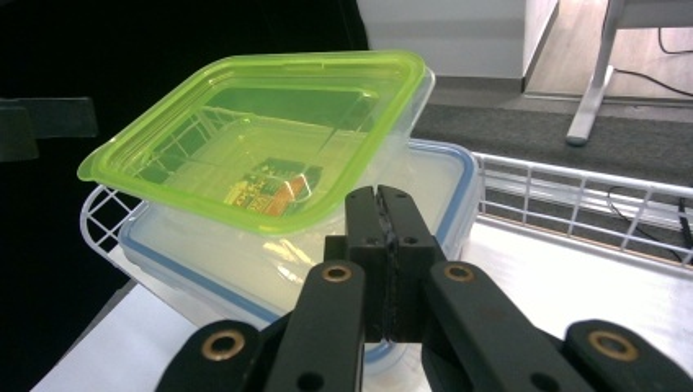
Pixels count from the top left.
> Compute the depth of the blue-rimmed box located at (442, 187) in camera coordinates.
[A] 10.2cm [B] 17.8cm
B
> From this vantage point, how far off is pixel (666, 49)?
[A] 538.7cm [B] 291.5cm [C] 995.7cm [D] 157.7cm
D
> Estimate the camera's range to pixel (134, 97).
[A] 221.0cm [B] 51.5cm [C] 106.7cm [D] 24.9cm
C
> Which is nearer to us in this shot, pixel (427, 160) or pixel (108, 18)?
[A] pixel (427, 160) [B] pixel (108, 18)
A
> I want to know how far pixel (224, 28) is from the camera.
[A] 207.6cm [B] 121.2cm
B
